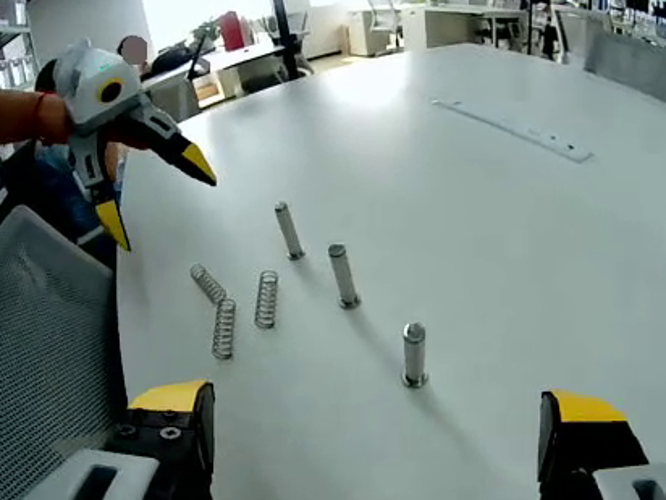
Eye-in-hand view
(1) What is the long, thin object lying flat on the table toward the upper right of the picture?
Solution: It is a flat, narrow white strip with a few small marks or holes in it.
(2) Can you estimate how far the spot at pixel (631, 110) is from the pins seen at (416, 355)? A rough figure will do.
Solution: 0.7 meters or so.
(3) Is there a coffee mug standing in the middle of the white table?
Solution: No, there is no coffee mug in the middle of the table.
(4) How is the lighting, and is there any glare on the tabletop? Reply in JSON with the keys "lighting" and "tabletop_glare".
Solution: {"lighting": "bright", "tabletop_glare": true}
